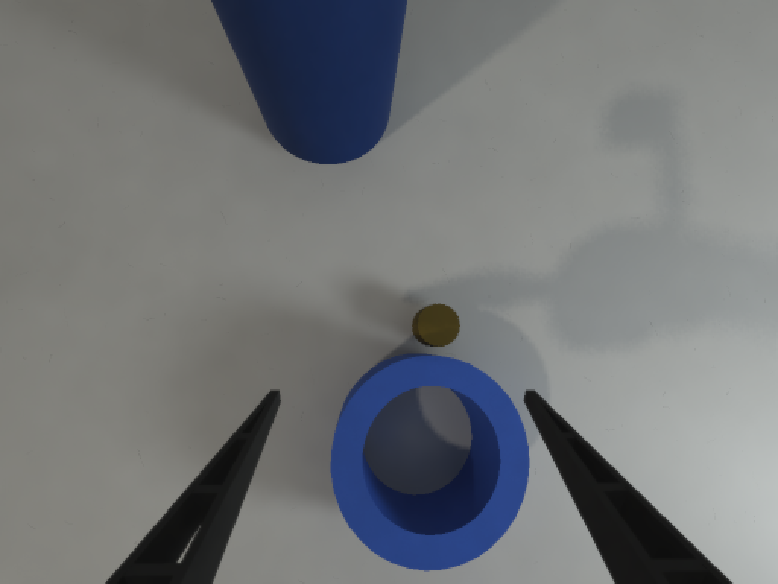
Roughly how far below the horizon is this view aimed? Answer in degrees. 80 degrees
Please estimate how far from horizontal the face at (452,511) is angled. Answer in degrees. 90 degrees
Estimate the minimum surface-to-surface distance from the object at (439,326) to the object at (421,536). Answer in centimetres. 0.6 cm
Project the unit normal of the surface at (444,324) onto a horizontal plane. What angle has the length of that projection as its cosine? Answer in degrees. 90 degrees
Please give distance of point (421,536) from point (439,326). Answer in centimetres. 11.5 cm
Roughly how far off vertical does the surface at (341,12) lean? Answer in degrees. 1 degree
